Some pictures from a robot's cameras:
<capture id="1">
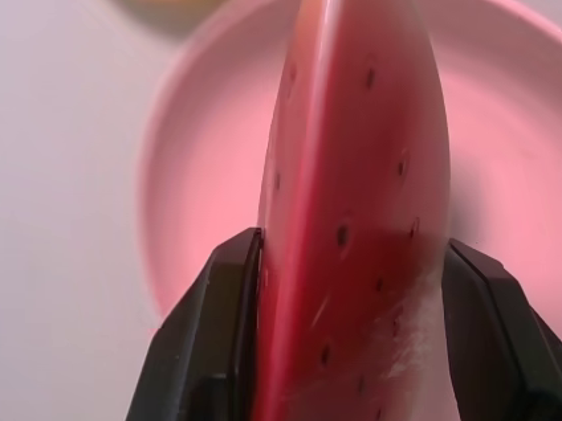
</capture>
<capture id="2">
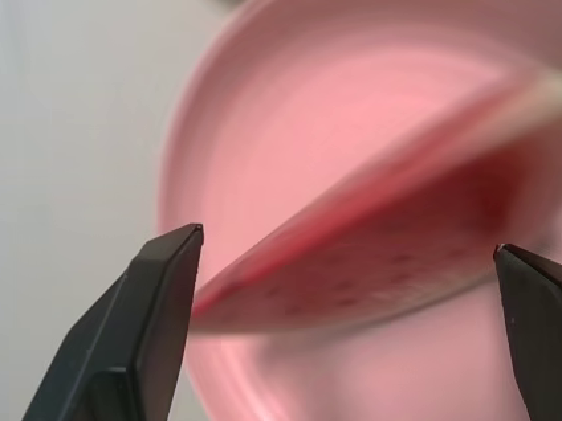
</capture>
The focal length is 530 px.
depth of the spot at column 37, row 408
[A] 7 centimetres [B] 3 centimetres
[A]
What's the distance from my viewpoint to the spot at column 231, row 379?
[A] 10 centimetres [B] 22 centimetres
[B]
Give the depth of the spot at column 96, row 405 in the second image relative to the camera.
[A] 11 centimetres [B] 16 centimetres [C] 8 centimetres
[C]
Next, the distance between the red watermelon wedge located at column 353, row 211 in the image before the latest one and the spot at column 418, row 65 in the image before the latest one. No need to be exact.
3 centimetres.
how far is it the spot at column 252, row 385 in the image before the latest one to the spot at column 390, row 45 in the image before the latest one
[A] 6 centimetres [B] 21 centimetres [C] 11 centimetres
[A]
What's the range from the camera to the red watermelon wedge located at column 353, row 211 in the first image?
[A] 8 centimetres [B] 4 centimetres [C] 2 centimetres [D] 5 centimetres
[A]
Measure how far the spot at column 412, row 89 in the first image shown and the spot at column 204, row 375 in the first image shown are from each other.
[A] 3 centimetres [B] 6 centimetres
[B]
